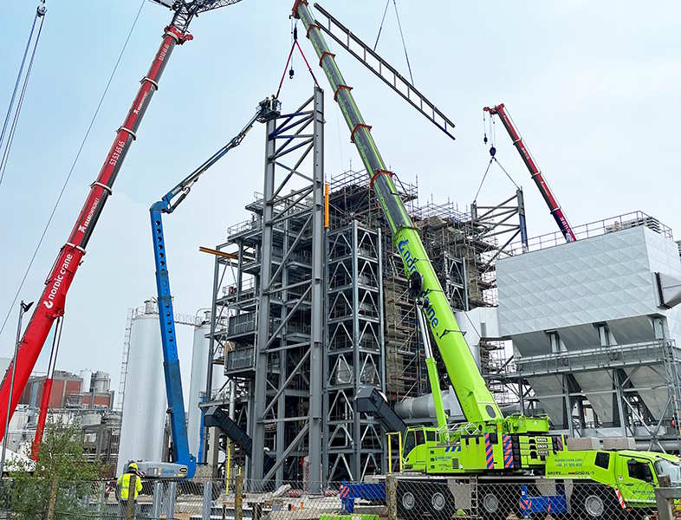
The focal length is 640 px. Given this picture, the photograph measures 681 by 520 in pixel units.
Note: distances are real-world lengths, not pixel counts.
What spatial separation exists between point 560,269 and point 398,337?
13.2 m

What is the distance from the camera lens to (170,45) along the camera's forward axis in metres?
33.0

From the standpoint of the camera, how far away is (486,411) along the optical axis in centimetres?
2264

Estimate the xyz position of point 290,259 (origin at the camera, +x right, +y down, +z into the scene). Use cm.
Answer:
(-386, -3, 4956)

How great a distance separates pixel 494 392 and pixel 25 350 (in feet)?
112

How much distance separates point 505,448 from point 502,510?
2059 mm

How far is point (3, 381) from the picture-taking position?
23.8m

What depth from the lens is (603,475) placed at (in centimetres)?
2003

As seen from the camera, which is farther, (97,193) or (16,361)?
(97,193)

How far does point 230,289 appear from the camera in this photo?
189ft

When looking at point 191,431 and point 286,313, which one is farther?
point 191,431

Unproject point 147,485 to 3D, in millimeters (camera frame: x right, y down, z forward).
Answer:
(-10175, 11913, 33781)

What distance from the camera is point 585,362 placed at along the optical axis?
1542 inches

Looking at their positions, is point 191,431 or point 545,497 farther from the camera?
point 191,431

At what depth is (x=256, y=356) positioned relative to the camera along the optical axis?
140 feet

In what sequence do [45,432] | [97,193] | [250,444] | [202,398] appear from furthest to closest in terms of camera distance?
[202,398], [250,444], [97,193], [45,432]

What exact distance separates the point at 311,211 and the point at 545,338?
19.0 meters

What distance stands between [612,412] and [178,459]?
83.6 ft

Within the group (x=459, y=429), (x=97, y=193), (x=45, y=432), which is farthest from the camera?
(x=97, y=193)

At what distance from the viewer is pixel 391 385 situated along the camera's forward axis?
46.2 metres

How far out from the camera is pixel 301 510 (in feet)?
76.6

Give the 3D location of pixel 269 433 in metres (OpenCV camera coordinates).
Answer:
(-5.49, 13.33, 49.12)

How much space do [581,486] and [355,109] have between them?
71.8ft
